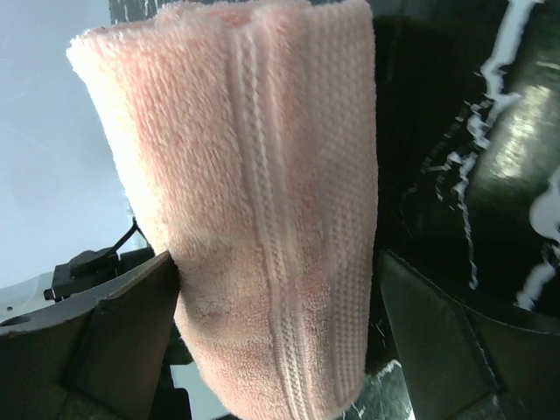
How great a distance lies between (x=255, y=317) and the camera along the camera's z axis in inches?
5.05

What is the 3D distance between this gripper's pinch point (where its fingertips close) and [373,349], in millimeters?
78

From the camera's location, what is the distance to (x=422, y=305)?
0.332 feet

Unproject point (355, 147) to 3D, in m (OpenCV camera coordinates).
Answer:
(0.024, -0.022, 0.112)

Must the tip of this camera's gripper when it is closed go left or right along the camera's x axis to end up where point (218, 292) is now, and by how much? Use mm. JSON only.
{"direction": "left", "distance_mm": 22}

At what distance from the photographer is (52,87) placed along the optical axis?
0.583 metres

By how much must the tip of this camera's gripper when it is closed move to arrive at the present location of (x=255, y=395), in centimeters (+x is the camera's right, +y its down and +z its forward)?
(-1.0, 6.0, 0.0)

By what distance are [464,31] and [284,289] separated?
0.106 m

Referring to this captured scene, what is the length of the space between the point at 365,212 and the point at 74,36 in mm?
657

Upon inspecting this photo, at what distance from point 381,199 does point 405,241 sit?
2.1cm

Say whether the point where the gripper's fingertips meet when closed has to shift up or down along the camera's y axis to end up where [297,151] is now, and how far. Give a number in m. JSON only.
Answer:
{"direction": "up", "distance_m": 0.038}

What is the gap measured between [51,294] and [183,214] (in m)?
0.385

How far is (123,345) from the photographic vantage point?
93mm

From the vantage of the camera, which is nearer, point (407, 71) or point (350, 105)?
point (350, 105)

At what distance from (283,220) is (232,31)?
57 millimetres

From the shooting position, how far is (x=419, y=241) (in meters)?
0.143

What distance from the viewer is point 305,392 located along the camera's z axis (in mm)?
147

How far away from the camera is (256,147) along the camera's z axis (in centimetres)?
10.0

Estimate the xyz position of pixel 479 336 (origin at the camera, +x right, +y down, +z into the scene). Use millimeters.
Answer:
(42, 26, 72)

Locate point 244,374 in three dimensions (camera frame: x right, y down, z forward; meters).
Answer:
(-0.016, 0.068, 0.144)

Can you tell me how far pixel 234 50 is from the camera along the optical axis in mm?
89

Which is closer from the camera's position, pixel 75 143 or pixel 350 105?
pixel 350 105

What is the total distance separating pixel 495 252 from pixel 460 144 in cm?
3.9

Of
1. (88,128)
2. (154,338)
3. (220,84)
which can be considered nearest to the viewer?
(220,84)

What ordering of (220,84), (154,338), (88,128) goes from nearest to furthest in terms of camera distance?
(220,84), (154,338), (88,128)

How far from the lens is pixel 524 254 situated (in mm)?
110

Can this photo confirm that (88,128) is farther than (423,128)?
Yes
